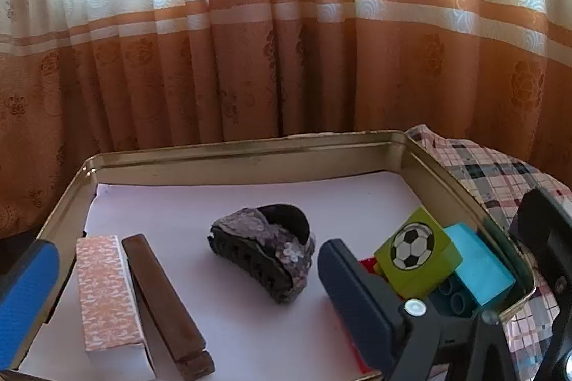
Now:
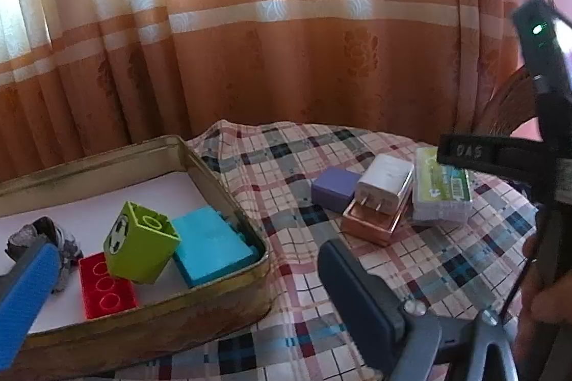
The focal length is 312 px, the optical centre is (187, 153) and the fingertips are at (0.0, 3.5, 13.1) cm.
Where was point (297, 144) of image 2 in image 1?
[487, 168]
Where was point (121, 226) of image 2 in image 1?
[417, 237]
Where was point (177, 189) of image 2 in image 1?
[395, 193]
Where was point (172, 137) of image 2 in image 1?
[398, 134]
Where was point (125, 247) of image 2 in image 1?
[429, 262]
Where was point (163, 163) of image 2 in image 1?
[378, 160]
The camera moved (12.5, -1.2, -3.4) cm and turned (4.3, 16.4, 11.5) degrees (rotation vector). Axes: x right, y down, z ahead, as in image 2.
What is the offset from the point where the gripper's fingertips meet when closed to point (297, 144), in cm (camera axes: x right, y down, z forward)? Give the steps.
In image 1: (487, 168)
Lens distortion: too large to triangulate
Depth by eye ≈ 33.5 cm
Right of the camera ≈ 12.4 cm
Down from the camera ≈ -0.9 cm
Offset = (right, down, depth) - fingertips = (12.4, -0.9, 33.5) - (0.0, 3.5, 13.1) = (12.4, -4.4, 20.4) cm
Is that point where the fingertips would close? no
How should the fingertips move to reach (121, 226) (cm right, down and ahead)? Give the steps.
In image 1: (417, 237)
Lens distortion: too large to triangulate
Depth by eye ≈ 18.3 cm
Right of the camera ≈ -4.0 cm
Down from the camera ≈ 4.5 cm
Offset = (right, down, depth) - fingertips = (-4.0, 4.5, 18.3) - (0.0, 3.5, 13.1) = (-4.0, 1.0, 5.2) cm
Is that point where the fingertips would close? no
